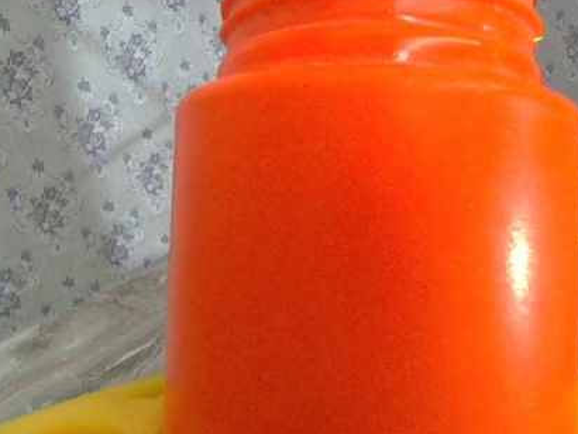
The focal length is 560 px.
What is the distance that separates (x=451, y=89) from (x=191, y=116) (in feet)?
0.09

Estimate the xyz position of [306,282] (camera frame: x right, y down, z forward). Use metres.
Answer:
(0.002, 0.006, 0.053)

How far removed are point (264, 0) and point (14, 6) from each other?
513 millimetres

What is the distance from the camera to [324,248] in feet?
0.17

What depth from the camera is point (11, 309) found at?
57.1 centimetres

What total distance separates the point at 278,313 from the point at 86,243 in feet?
1.94

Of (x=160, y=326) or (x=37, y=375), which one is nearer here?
(x=37, y=375)

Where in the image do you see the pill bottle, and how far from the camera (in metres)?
[370, 274], 0.051 metres

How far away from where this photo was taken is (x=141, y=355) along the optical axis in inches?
20.40

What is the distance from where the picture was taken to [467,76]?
2.04 inches

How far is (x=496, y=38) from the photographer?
59 mm

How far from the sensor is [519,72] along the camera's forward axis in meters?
0.06

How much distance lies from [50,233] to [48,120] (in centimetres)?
11.2

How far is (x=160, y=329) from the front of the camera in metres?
0.55

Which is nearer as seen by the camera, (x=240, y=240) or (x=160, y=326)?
(x=240, y=240)

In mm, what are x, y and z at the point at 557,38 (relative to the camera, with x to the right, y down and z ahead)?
(328, -219, 633)

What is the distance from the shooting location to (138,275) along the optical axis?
0.64 metres

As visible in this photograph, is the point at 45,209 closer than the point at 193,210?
No
